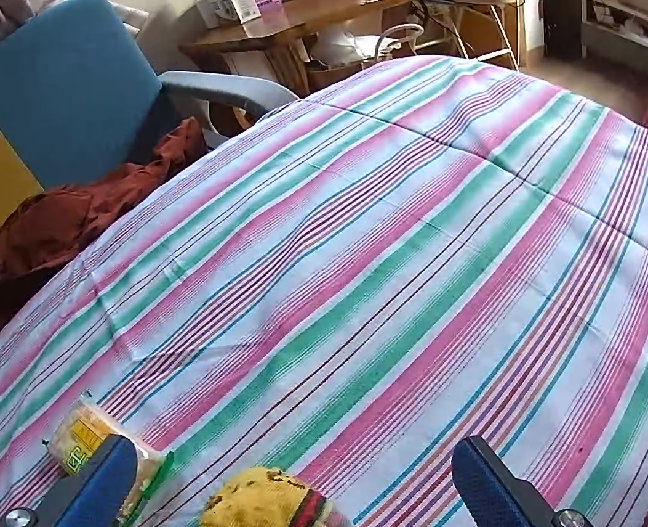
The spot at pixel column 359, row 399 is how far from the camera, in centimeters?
Estimated at 19.6 cm.
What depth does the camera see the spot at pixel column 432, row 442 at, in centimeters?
That's 17.0 cm.
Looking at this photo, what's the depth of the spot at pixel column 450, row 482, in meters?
It's 0.153 m away.
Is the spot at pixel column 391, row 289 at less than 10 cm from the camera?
Nope
